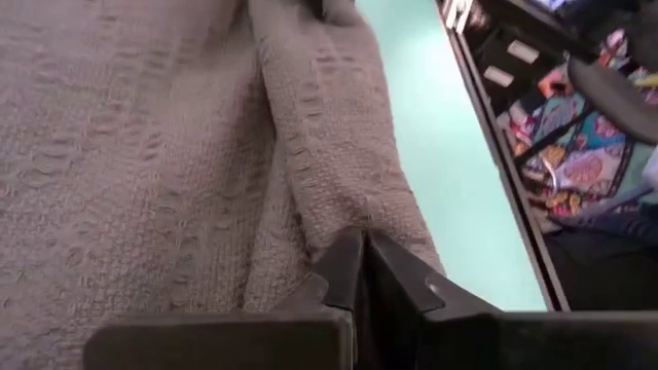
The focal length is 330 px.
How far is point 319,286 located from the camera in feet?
0.221

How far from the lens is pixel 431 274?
0.073 meters

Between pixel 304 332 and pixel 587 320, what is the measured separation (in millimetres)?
30

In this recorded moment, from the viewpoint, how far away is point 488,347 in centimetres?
3.9

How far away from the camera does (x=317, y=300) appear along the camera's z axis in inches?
2.44

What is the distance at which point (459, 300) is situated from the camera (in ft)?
0.203

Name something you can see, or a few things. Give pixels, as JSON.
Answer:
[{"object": "towel", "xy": [154, 154]}]

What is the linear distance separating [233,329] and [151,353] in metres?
0.010

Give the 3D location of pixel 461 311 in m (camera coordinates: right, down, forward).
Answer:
(0.023, 0.022, 0.058)

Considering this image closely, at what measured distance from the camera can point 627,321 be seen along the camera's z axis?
35 mm

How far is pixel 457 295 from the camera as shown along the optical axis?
64 mm

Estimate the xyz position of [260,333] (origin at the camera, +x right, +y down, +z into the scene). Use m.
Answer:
(-0.008, 0.015, 0.035)

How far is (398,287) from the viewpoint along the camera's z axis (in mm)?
72
